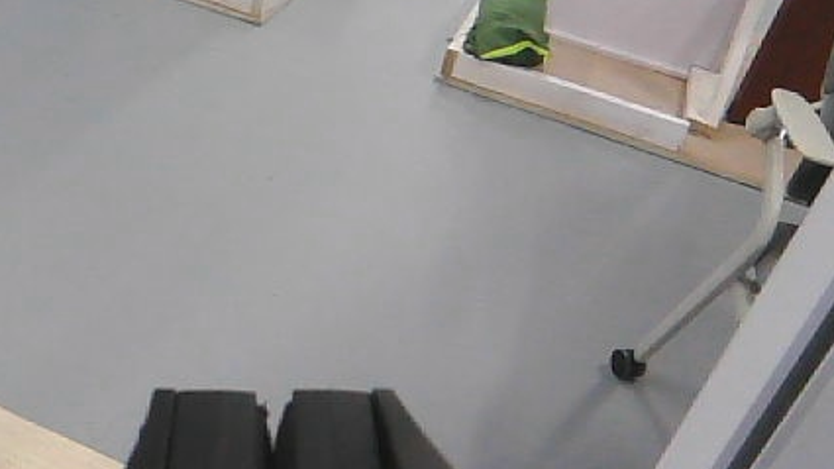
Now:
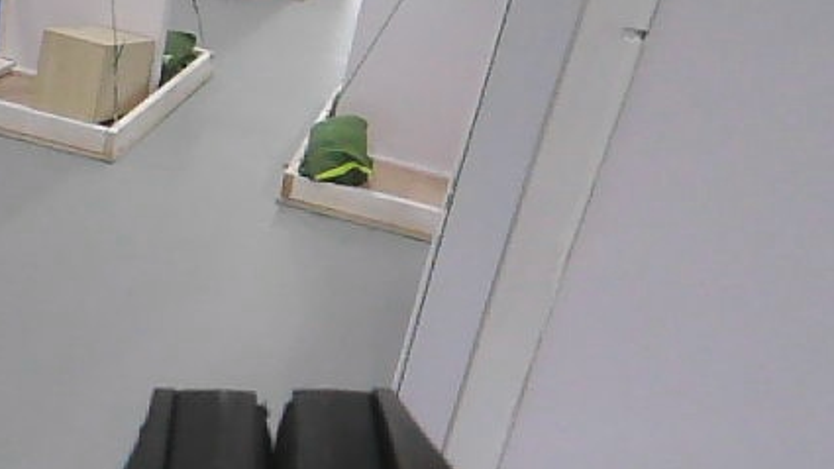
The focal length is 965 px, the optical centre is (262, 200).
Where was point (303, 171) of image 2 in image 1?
[468, 48]
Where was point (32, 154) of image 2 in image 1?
[176, 10]
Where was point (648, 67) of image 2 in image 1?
out of view
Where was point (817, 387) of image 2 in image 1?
out of view
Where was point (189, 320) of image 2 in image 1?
[328, 214]
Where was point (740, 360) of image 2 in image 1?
out of view
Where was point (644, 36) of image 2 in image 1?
out of view
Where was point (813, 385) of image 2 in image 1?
out of view
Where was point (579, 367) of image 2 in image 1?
out of view
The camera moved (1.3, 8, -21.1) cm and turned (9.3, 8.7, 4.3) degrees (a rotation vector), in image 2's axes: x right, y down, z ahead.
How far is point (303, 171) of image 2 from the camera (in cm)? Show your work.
Same point in image 1: (468, 48)
Lens distortion: small
Corrected for the turn = (468, 48) rotated by (-9.3, -8.7, -4.3) degrees = (311, 198)
Shift in y = 198 - 171 = 27 px
Pixels from centre = 198 - 200 = -2 px
Depth = (focal length * move down - pixels from centre * move ahead) / shift = (965 * 8 - (-2) * (-21.1)) / 27 = (7720 - 42.2) / 27 = 7677.8 / 27 = 284.4 cm
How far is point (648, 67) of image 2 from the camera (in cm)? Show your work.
Same point in image 1: out of view, so can't triangulate
Depth by eye: about 44.8 cm
